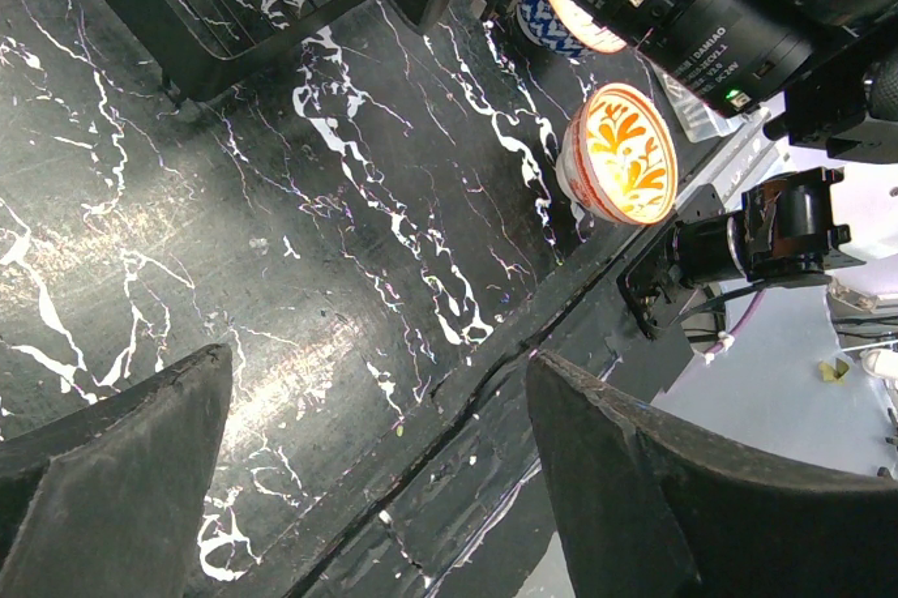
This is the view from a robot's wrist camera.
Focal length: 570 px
Query: In terms of horizontal position, does the dish rack located at (213, 20) sit left of the gripper? Answer yes or no.
Result: Yes
Query: From the camera's view, to reach the dish rack located at (213, 20), which way must the small red-patterned bowl located at (616, 163) travel horizontally?
Result: left
Query: Relative to where the dish rack located at (213, 20) is in the frame, is the small red-patterned bowl located at (616, 163) up or down?
Result: down
